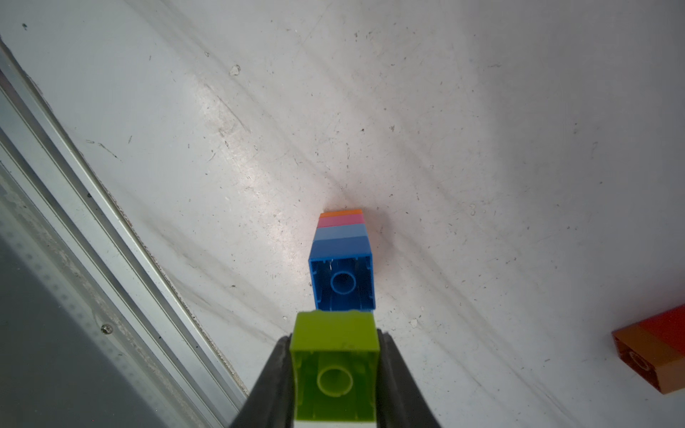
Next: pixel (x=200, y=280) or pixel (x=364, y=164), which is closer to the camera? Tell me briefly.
Pixel (x=364, y=164), by the look of it.
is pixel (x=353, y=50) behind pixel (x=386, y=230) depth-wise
Nope
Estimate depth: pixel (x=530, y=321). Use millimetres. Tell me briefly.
Maybe 206 millimetres.
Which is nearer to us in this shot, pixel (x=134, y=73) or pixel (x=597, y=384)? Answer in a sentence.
Pixel (x=134, y=73) is closer.
